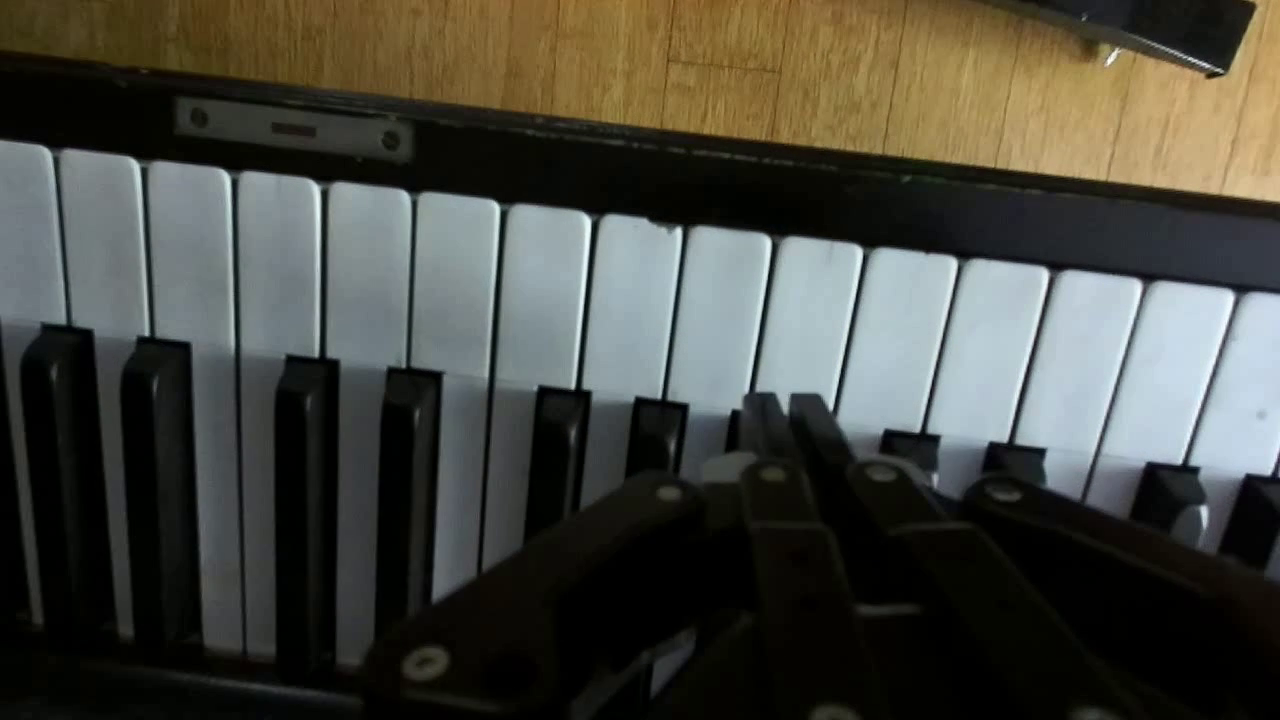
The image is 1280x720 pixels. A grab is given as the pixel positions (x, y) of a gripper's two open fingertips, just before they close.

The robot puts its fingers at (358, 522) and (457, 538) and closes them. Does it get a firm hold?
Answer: Yes

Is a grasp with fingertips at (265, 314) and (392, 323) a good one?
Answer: No

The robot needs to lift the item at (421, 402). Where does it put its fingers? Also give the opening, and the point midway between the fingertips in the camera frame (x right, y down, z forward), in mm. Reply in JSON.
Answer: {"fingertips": [[348, 495], [467, 512]], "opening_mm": 34, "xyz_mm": [-67, 40, 207]}

